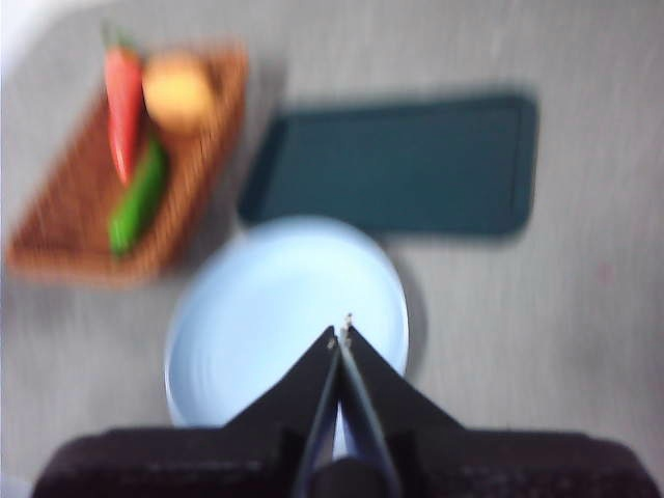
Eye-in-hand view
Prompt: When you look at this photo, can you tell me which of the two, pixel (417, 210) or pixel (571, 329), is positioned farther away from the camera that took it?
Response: Pixel (417, 210).

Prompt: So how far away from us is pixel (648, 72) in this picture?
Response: 0.395 m.

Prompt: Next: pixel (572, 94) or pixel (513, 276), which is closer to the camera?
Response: Pixel (513, 276).

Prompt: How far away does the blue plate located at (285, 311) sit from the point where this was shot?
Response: 0.400 m.

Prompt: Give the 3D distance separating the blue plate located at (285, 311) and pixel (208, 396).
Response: 0.093 m.

